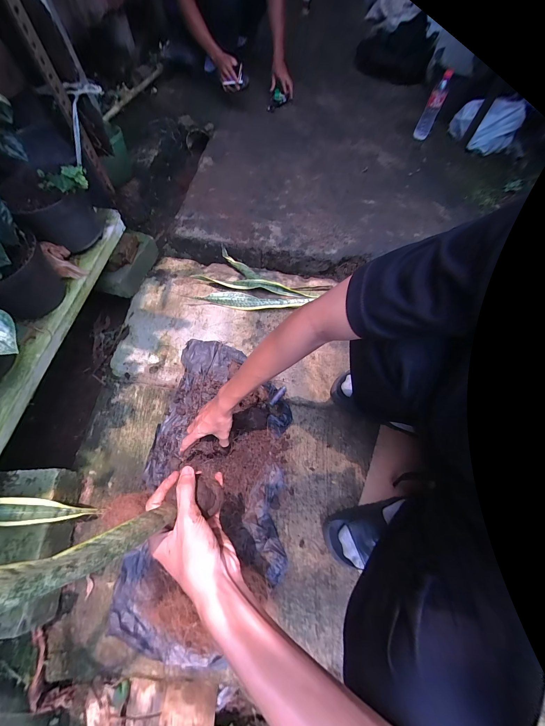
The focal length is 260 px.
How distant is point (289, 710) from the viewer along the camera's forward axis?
18.8cm

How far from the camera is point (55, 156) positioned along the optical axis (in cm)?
95.7

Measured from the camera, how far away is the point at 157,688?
49.6 cm

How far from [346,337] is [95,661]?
0.726 m

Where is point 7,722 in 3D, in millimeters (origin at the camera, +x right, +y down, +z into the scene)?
(-447, 608, 448)

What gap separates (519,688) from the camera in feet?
0.716

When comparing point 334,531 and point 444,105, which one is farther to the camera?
point 444,105

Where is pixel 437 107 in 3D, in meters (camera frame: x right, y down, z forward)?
(0.691, -1.070, 1.110)

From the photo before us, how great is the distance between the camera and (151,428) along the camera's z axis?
2.134 ft

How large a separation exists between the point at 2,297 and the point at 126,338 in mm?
271

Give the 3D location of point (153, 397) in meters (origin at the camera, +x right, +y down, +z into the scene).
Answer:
(-0.313, 0.092, 0.695)

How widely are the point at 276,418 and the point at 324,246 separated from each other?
0.671 m

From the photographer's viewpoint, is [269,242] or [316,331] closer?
[316,331]

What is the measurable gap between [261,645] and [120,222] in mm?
938

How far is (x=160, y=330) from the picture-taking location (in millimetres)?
784

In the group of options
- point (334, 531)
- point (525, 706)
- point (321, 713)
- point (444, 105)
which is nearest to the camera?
point (321, 713)

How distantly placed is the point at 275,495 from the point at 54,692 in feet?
1.724

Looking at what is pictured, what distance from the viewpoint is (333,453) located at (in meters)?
0.656

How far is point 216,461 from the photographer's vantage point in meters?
0.609

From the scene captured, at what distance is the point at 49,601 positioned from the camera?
48.5 cm

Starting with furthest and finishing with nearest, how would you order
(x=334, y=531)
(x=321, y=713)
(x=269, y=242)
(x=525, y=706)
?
(x=269, y=242)
(x=334, y=531)
(x=525, y=706)
(x=321, y=713)

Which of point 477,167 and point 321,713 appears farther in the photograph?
point 477,167

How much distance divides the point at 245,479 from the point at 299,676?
408 mm
